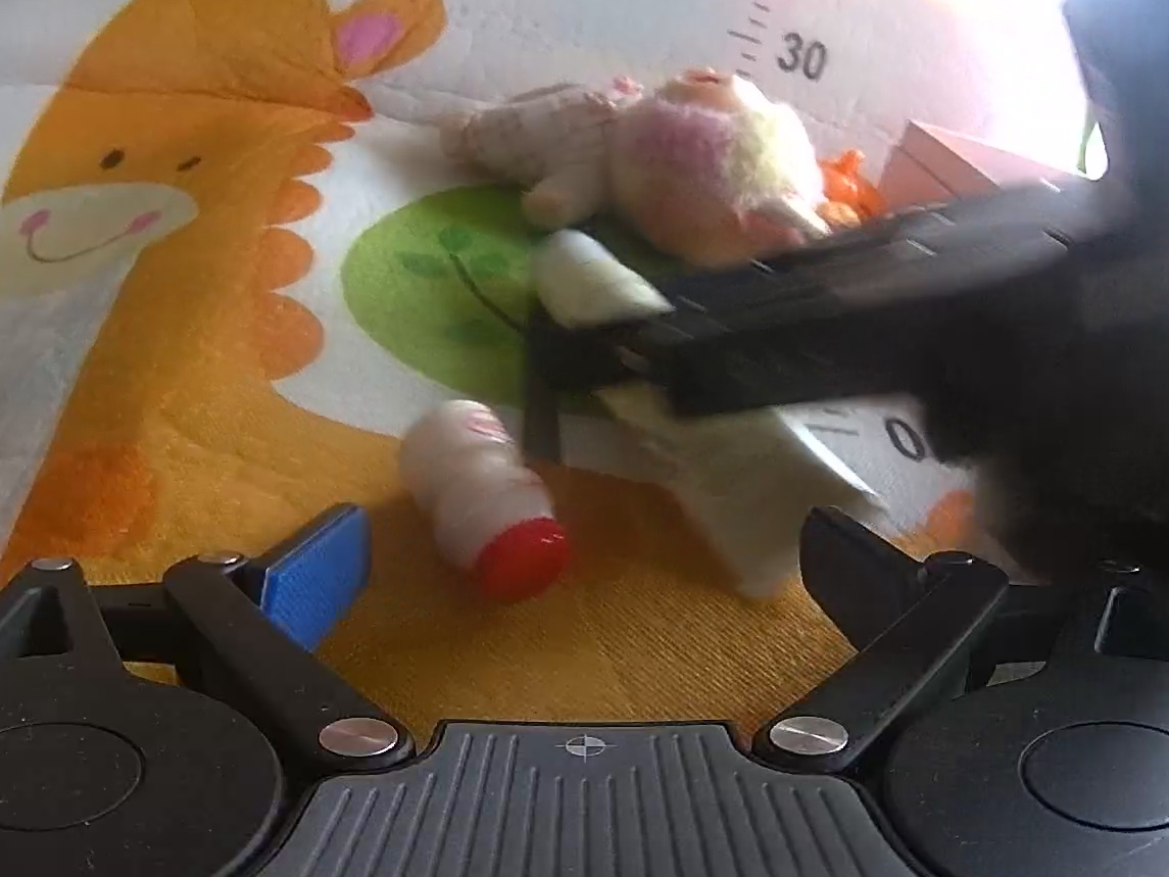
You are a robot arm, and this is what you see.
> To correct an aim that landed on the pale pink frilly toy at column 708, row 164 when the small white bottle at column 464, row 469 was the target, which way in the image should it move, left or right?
Left
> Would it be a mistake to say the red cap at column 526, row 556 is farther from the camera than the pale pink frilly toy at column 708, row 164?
Yes
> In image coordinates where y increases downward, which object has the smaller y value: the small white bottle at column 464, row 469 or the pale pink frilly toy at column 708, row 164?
The pale pink frilly toy
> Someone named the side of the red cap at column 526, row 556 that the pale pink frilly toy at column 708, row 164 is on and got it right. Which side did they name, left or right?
Right
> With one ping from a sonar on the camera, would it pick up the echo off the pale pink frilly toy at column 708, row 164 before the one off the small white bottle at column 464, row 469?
No
